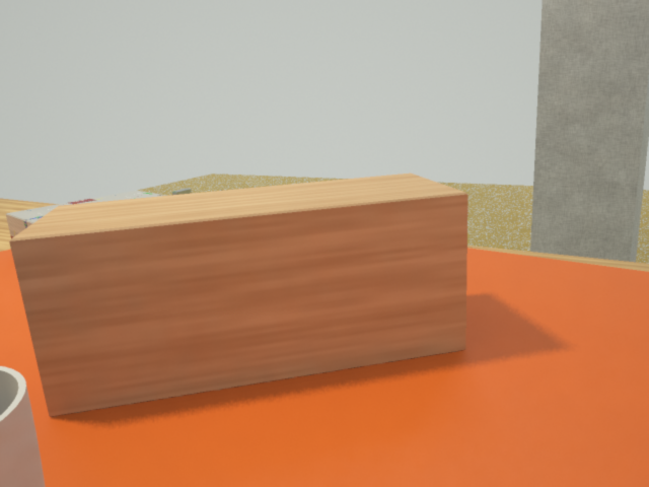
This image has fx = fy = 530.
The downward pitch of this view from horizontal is 16°.
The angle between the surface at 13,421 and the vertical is 1°.
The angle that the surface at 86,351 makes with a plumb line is 0°.
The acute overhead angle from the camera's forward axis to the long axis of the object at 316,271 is 79°.
